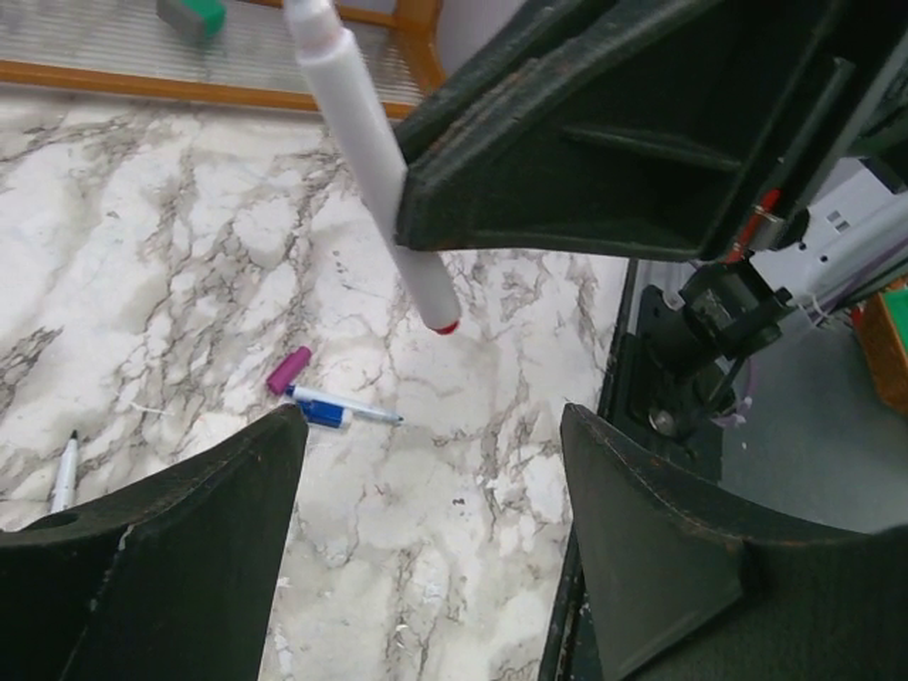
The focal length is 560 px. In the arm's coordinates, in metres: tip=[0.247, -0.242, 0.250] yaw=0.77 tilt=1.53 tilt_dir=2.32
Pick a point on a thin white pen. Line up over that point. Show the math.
Thin white pen: at (329, 57)
Spot straight below the gripper: (285, 605)
Gap right in the picture ≈ -0.047 m, after correcting for the viewing angle (in raw pixels, the point is right of the landing spot)
Gap up in the picture ≈ 0.004 m
Picture right, in the arm's axes = (cos(yaw), sin(yaw)) = (cos(0.77), sin(0.77)) = (0.718, 0.696)
Picture up, in the arm's axes = (-sin(yaw), cos(yaw)) = (-0.696, 0.718)
Move = gap right · picture right + gap up · picture up = -0.047 · (0.718, 0.696) + 0.004 · (-0.696, 0.718) = (-0.037, -0.030) m
Goal = tip + move = (0.247, -0.242) + (-0.037, -0.030) = (0.210, -0.272) m
Distance to move = √((-0.037)² + (-0.030)²) = 0.048 m
Already lined up (within 0.02 m)? 0.048 ≥ 0.02, so no
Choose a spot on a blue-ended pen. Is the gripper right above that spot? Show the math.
Blue-ended pen: at (322, 414)
Spot straight below the gripper: (285, 605)
Gap right in the picture ≈ 0.001 m
Gap up in the picture ≈ 0.119 m
Picture right, in the arm's axes = (cos(yaw), sin(yaw)) = (cos(0.77), sin(0.77)) = (0.718, 0.696)
Picture up, in the arm's axes = (-sin(yaw), cos(yaw)) = (-0.696, 0.718)
Move = gap right · picture right + gap up · picture up = 0.001 · (0.718, 0.696) + 0.119 · (-0.696, 0.718) = (-0.082, 0.086) m
Goal = tip + move = (0.247, -0.242) + (-0.082, 0.086) = (0.165, -0.156) m
Distance to move = √((-0.082)² + 0.086²) = 0.119 m
Lined up (within 0.02 m)? 0.119 ≥ 0.02, so no
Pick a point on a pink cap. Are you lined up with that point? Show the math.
Pink cap: at (288, 369)
Spot straight below the gripper: (285, 605)
Gap right in the picture ≈ -0.027 m
Gap up in the picture ≈ 0.149 m
Picture right, in the arm's axes = (cos(yaw), sin(yaw)) = (cos(0.77), sin(0.77)) = (0.718, 0.696)
Picture up, in the arm's axes = (-sin(yaw), cos(yaw)) = (-0.696, 0.718)
Move = gap right · picture right + gap up · picture up = -0.027 · (0.718, 0.696) + 0.149 · (-0.696, 0.718) = (-0.123, 0.088) m
Goal = tip + move = (0.247, -0.242) + (-0.123, 0.088) = (0.124, -0.154) m
Distance to move = √((-0.123)² + 0.088²) = 0.151 m
Lined up (within 0.02 m)? 0.151 ≥ 0.02, so no
